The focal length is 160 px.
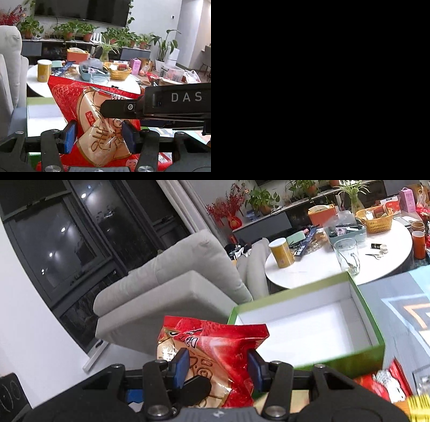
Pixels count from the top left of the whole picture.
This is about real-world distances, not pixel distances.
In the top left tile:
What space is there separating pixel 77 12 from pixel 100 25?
474 mm

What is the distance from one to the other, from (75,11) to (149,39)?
61.84 inches

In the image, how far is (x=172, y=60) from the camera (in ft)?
10.690

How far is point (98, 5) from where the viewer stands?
2.391 metres

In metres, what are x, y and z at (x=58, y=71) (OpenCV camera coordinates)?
(-0.303, -0.094, 0.984)

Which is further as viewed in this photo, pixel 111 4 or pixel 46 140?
pixel 111 4

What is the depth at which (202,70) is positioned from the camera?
4.202 meters

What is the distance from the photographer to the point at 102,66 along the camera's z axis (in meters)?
1.113

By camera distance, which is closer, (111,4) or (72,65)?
(72,65)

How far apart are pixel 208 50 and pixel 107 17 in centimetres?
295.0

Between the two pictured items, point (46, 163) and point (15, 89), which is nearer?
point (46, 163)

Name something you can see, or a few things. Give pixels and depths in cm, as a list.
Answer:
- green box (39, 100): 40.9 cm
- red snack bag (98, 113): 13.9 cm

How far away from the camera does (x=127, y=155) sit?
0.460 feet

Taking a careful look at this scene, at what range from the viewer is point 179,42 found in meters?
3.768

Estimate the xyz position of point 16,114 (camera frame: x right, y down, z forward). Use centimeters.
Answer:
(-26.7, 8.5, 42.2)

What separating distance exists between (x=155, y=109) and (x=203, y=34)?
4.888m

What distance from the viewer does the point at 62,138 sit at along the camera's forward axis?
10.2cm

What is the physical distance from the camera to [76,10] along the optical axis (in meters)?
2.289
